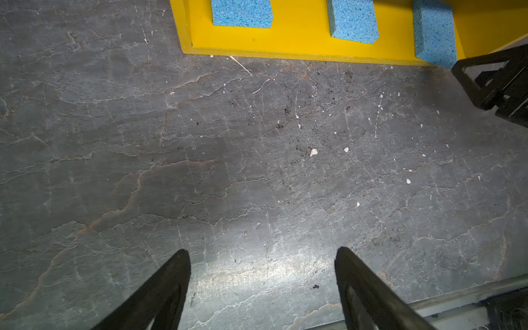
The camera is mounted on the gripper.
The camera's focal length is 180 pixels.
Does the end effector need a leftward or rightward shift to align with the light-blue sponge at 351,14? Right
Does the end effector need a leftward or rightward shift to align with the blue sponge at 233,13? Left
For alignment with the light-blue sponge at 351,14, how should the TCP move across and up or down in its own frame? Right by 13.0 cm / up by 14.3 cm
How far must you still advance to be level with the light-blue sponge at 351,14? 27.2 cm
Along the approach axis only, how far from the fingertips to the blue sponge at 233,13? 21.3 cm
